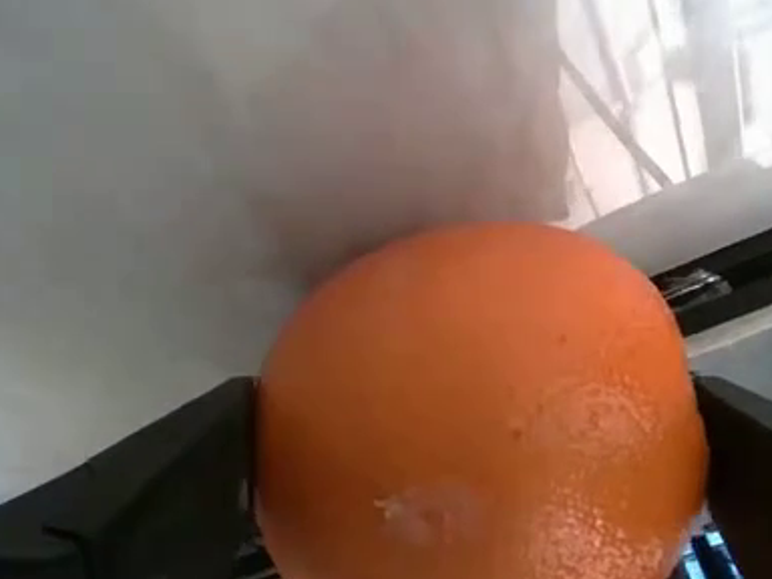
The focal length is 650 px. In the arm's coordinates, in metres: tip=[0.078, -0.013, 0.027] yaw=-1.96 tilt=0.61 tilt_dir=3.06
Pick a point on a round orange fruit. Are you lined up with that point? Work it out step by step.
Round orange fruit: pixel (479, 433)
Where the gripper would land if it went straight down: (424, 254)
Gap right in the picture ≈ -0.004 m
Gap up in the picture ≈ 0.023 m (as if seen from straight overhead; perspective puts the point's pixel below the landing spot)
Picture right, in the arm's axes = (cos(yaw), sin(yaw)) = (cos(-1.96), sin(-1.96)) = (-0.379, -0.925)
Picture up, in the arm's axes = (-sin(yaw), cos(yaw)) = (0.925, -0.379)
Move = gap right · picture right + gap up · picture up = -0.004 · (-0.379, -0.925) + 0.023 · (0.925, -0.379) = (0.023, -0.005) m
New position = tip + move = (0.078, -0.013) + (0.023, -0.005) = (0.101, -0.018) m
Distance to move = √(0.023² + (-0.005)²) = 0.024 m
Lined up (within 0.02 m)? 0.024 ≥ 0.02, so no
